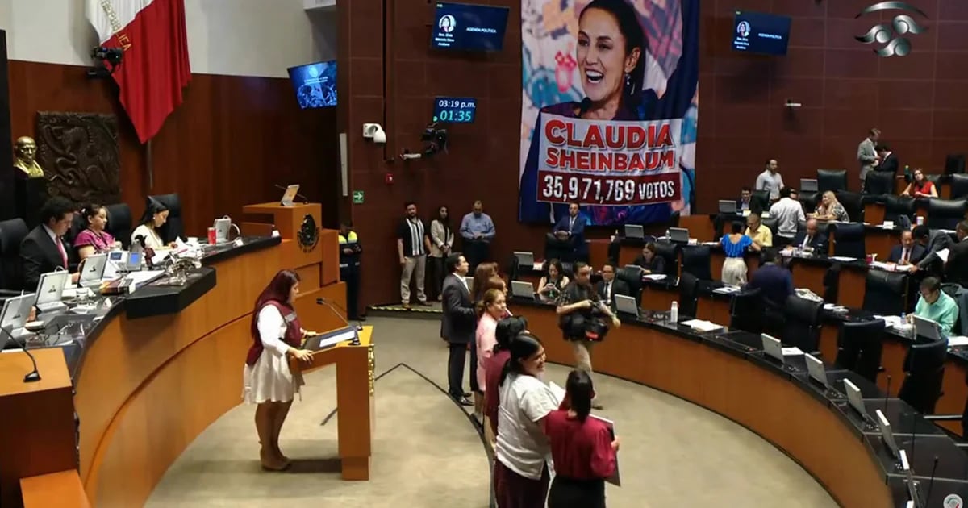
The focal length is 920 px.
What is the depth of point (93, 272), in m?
6.383
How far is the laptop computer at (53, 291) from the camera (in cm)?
562.9
